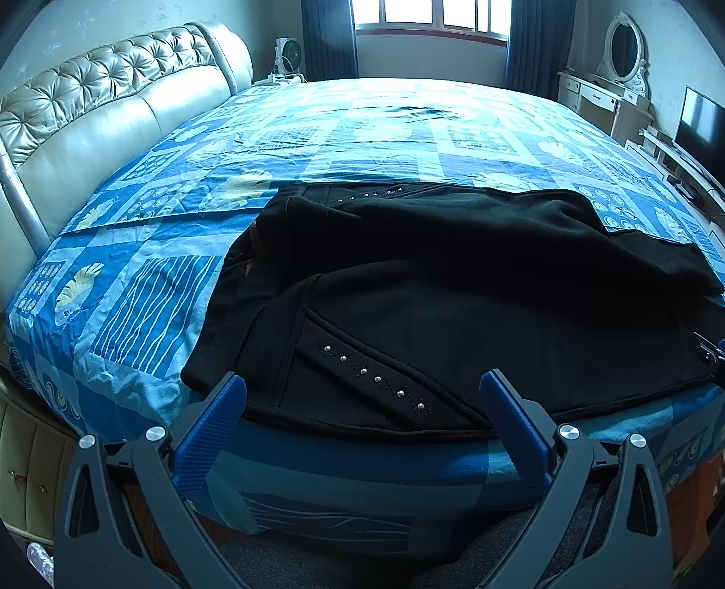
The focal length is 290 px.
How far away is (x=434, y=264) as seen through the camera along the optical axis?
24.7cm

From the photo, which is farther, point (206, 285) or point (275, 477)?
point (206, 285)

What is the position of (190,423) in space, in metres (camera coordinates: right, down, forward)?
(-0.054, 0.041, 0.072)

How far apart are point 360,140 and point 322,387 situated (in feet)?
1.630

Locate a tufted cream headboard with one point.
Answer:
[100,100]

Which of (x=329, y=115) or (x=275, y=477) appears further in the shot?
(x=329, y=115)

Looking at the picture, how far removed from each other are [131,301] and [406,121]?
66.5 centimetres

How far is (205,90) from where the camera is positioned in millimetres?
933

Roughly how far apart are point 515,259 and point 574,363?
11.3 centimetres

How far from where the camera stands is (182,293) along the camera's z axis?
271mm

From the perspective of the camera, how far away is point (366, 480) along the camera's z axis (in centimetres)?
15.6

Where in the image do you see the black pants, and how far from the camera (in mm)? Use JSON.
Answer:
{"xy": [433, 289], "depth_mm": 233}

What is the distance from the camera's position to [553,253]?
0.233m

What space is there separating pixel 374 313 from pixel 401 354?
4.0 cm

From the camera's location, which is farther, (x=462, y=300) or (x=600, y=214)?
(x=600, y=214)

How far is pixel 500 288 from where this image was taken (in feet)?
0.761

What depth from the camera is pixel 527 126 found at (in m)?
0.629

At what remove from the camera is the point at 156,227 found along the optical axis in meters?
0.371

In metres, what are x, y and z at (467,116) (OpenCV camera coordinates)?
(0.297, -0.502, 0.652)
